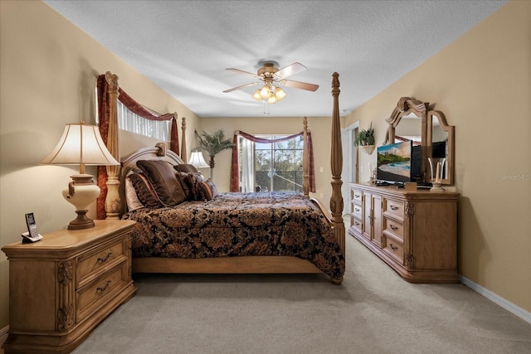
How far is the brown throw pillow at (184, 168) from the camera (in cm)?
395.6
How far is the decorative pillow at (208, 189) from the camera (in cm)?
343.0
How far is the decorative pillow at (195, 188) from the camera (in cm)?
340.0
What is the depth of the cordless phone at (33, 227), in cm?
169.7
